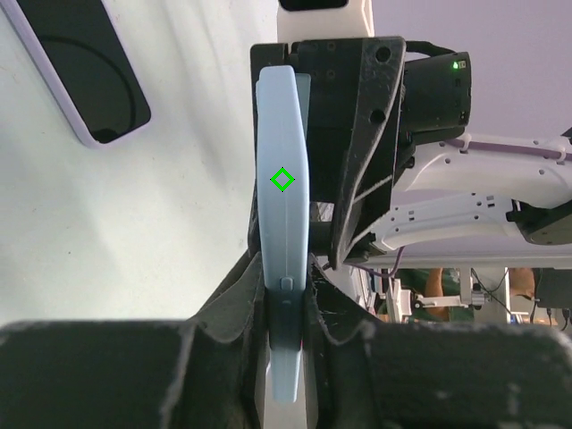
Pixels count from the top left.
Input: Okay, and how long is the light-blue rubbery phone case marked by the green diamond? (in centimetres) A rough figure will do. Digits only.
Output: 12
